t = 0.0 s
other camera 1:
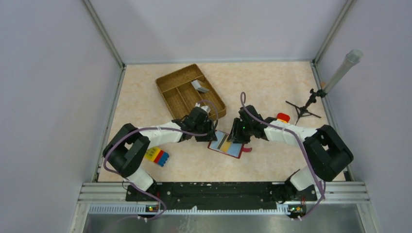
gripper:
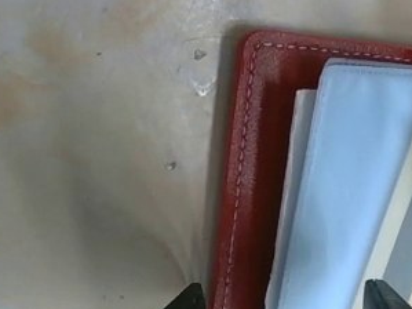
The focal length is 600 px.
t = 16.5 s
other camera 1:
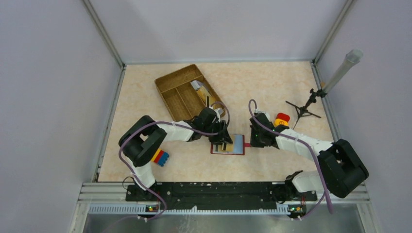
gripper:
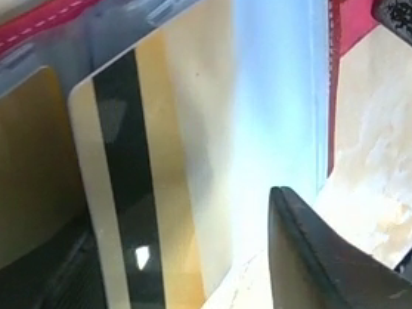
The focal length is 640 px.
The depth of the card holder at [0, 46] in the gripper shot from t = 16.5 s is 11.2 centimeters.
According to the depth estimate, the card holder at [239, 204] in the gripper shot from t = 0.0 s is 14.7 centimeters from the camera.
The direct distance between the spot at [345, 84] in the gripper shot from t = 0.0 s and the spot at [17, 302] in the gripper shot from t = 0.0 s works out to 9.1 centimeters.
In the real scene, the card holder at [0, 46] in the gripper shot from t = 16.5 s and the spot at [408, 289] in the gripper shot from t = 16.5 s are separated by 7.8 centimeters, point to point.
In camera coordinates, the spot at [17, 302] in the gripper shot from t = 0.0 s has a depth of 14.0 centimeters.
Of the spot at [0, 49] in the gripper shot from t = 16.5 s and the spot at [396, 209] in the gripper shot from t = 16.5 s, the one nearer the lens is the spot at [0, 49] in the gripper shot from t = 16.5 s.
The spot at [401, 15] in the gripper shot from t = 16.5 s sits 20.0 centimeters from the camera.
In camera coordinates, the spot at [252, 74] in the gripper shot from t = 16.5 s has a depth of 15.8 centimeters.
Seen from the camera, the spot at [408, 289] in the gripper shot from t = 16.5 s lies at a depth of 9.3 centimeters.
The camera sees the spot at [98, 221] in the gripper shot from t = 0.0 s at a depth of 14.1 centimeters.
